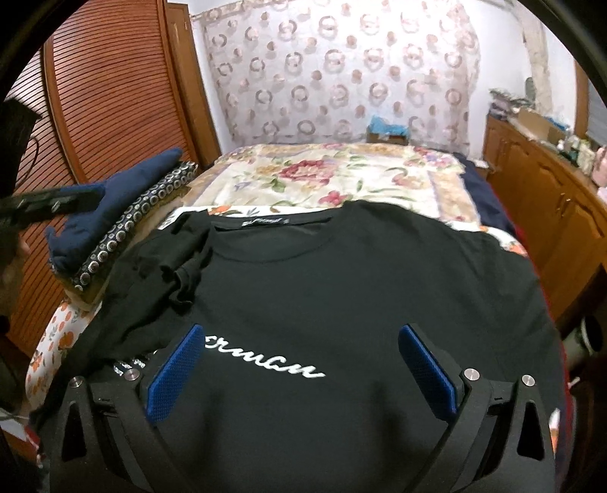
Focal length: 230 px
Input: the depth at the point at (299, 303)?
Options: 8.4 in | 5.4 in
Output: 8.4 in
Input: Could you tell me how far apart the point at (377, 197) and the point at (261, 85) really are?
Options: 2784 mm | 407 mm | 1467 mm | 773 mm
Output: 1467 mm
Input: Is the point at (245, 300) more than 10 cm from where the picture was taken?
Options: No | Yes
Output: Yes
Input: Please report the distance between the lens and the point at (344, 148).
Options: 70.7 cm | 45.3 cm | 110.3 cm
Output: 110.3 cm
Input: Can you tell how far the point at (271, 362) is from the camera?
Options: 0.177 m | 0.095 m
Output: 0.177 m
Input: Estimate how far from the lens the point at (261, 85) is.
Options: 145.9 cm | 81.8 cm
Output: 145.9 cm
